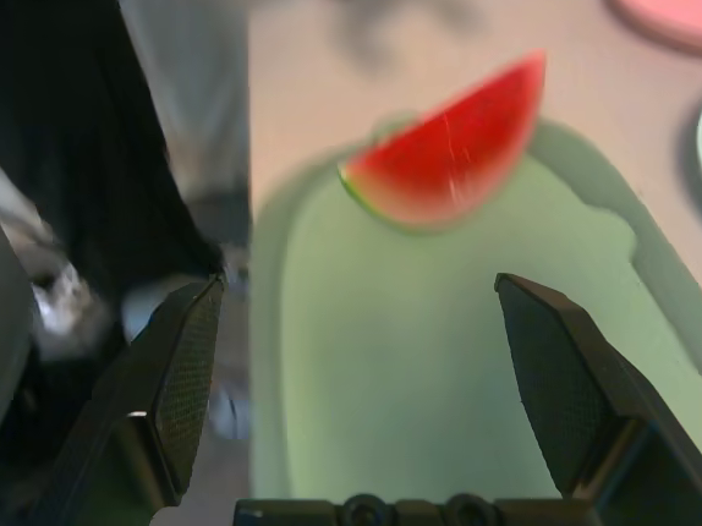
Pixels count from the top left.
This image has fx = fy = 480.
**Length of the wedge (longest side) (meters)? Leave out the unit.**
0.108

